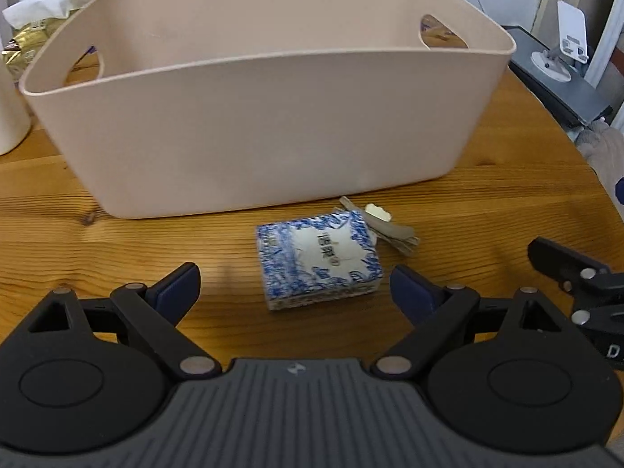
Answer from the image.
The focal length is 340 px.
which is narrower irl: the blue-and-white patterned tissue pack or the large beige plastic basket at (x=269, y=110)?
the blue-and-white patterned tissue pack
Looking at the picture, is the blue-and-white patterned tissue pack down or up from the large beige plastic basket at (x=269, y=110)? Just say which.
down
